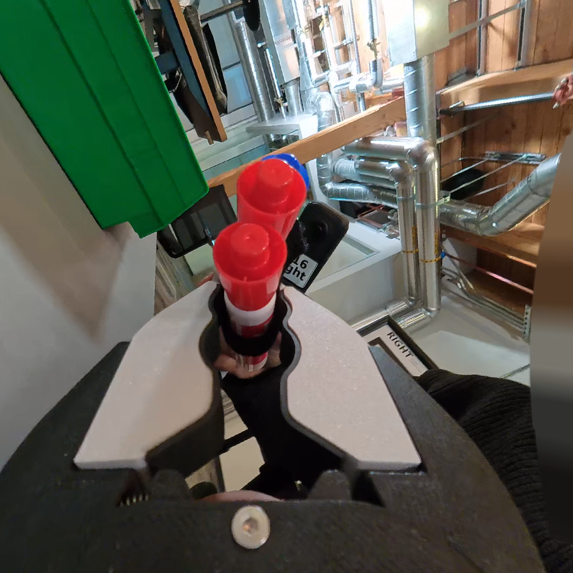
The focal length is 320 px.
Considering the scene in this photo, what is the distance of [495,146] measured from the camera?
10.313ft

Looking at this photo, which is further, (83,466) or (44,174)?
(44,174)

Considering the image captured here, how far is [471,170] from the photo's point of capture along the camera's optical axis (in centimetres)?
323.6

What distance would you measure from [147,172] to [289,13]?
505.5cm

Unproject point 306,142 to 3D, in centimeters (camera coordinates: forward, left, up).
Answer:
(293.2, -14.5, 123.7)

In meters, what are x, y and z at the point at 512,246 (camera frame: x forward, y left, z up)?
(2.779, -1.772, 0.292)

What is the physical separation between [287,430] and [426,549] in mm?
32

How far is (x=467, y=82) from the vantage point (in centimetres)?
295.2

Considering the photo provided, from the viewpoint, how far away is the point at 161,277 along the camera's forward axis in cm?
415.3

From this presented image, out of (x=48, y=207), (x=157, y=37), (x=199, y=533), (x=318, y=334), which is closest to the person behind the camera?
(x=199, y=533)

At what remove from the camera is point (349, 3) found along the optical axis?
347.0cm

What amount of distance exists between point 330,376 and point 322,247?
0.238 metres

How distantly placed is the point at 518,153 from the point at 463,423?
3.371 m

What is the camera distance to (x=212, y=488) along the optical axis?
0.343m

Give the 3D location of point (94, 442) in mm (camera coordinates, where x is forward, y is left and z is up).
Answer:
(60, 40, -33)

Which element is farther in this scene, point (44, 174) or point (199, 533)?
point (44, 174)

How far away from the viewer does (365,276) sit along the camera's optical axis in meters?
3.472

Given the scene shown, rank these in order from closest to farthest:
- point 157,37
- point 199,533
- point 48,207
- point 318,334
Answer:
point 199,533 → point 318,334 → point 48,207 → point 157,37

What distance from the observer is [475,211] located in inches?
105.62

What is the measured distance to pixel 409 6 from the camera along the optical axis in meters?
2.337

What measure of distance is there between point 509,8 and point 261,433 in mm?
3318

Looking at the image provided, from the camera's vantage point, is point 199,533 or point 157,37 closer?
point 199,533

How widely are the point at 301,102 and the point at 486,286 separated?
3439 mm
